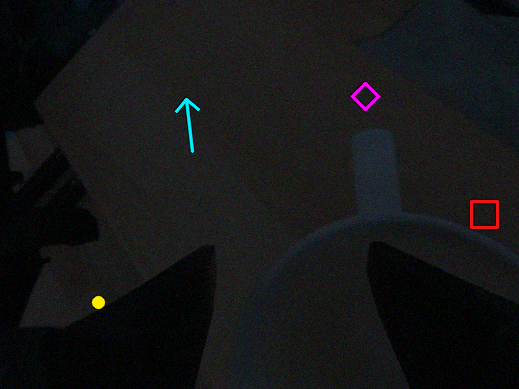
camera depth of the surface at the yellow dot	402 millimetres
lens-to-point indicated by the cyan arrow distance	238 millimetres
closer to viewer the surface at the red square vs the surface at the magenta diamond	The surface at the red square
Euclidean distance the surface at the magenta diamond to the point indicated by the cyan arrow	117 millimetres
